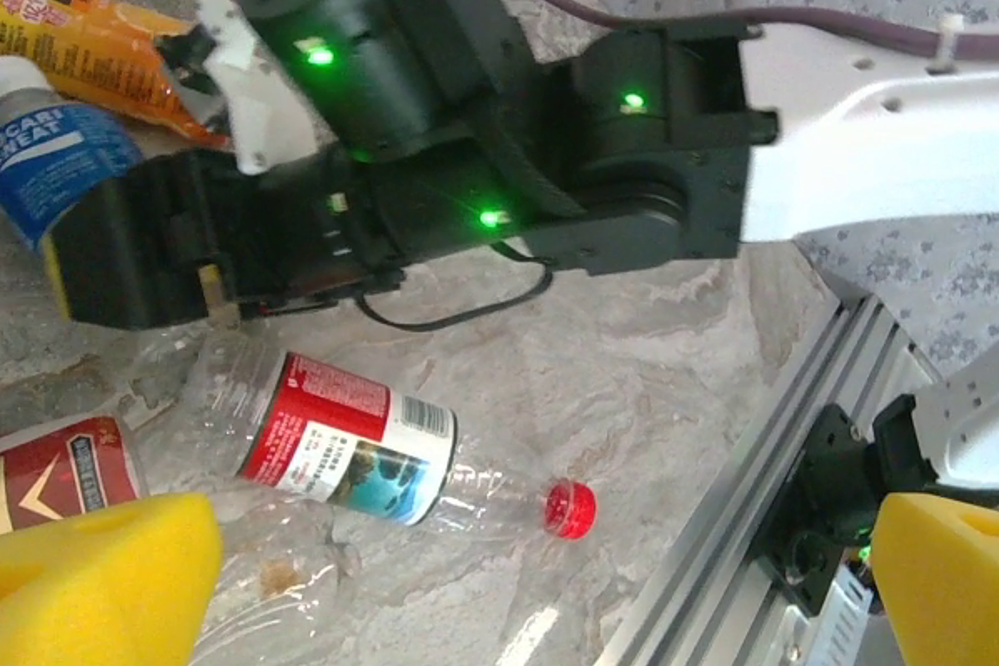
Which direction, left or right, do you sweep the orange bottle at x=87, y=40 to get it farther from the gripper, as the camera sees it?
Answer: left
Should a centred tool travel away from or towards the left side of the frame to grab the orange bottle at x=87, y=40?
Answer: towards
